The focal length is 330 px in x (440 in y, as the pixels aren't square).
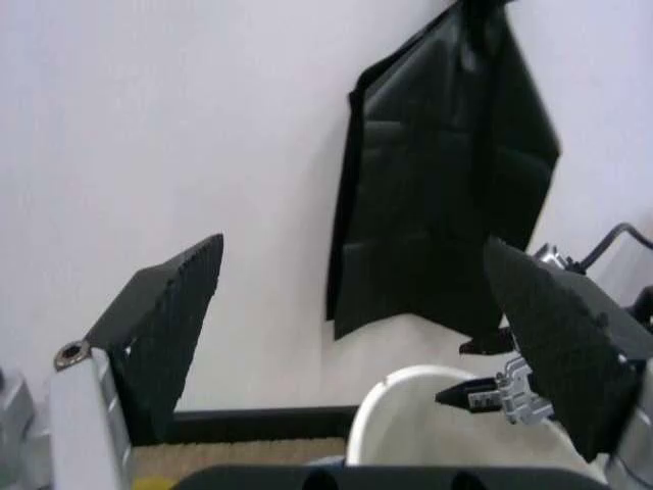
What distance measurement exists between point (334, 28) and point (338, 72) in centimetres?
3.8

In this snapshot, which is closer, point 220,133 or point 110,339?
point 110,339

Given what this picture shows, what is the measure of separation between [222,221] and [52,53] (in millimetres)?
213

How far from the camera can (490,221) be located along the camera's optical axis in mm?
484

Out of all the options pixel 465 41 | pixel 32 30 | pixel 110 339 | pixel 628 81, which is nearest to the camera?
pixel 110 339

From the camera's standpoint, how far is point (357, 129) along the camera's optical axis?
404 millimetres

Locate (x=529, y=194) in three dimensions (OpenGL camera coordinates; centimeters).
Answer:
(28.6, 5.5, -46.4)

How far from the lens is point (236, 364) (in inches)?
20.30

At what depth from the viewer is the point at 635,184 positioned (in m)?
0.58

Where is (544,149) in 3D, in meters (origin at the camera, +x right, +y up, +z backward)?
(0.296, 0.099, -0.446)

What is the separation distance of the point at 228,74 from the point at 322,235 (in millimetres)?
199

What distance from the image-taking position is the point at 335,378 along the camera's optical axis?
574 millimetres

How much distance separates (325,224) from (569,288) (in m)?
0.39

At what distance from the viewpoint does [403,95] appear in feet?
1.31

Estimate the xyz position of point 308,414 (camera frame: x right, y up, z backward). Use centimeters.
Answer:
(-2.9, -22.0, -58.1)

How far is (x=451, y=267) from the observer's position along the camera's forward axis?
0.51m

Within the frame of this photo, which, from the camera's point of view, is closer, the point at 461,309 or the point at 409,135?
the point at 409,135

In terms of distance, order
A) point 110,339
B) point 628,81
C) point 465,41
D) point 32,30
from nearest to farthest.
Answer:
point 110,339 → point 32,30 → point 465,41 → point 628,81

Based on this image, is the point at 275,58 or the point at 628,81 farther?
the point at 628,81

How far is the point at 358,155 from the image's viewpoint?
40.4 cm

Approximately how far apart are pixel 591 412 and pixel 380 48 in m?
0.39

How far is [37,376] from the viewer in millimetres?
444

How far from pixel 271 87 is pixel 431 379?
30.6cm
